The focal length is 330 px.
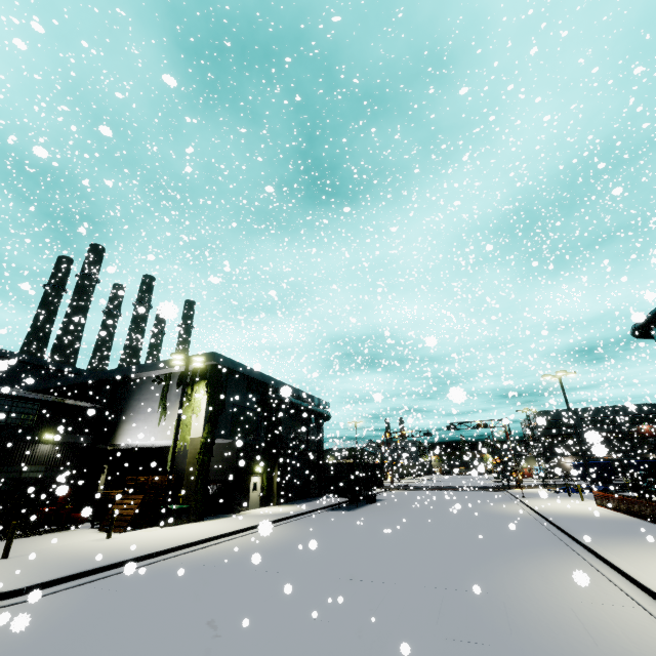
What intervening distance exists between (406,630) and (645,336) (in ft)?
119

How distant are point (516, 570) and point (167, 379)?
23729 mm

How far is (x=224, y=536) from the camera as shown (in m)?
16.2

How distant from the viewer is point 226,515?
75.8 ft

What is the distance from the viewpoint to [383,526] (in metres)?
18.9

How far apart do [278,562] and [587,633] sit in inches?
361

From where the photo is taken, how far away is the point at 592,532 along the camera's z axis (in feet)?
47.6

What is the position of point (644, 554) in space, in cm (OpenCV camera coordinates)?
(1052, 752, 1091)

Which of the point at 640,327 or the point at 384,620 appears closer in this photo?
the point at 384,620

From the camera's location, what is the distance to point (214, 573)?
422 inches

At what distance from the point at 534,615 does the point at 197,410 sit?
20235 mm

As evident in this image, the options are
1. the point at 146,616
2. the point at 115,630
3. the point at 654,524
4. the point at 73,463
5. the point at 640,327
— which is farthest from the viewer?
the point at 640,327

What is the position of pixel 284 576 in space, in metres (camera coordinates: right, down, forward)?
(-1.36, 7.79, 10.27)

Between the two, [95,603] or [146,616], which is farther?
[95,603]

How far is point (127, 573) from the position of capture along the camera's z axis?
13.9 ft

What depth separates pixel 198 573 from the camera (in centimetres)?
1077

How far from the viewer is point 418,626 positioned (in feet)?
22.4

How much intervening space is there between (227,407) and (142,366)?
7.29 m

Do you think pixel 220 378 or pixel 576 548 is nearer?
pixel 576 548

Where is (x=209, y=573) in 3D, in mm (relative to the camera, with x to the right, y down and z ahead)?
(-3877, 8040, 10742)

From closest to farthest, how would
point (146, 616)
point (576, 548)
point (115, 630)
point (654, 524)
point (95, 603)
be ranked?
point (115, 630) < point (146, 616) < point (95, 603) < point (576, 548) < point (654, 524)

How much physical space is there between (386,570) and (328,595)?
290cm

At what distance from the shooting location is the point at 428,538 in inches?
604
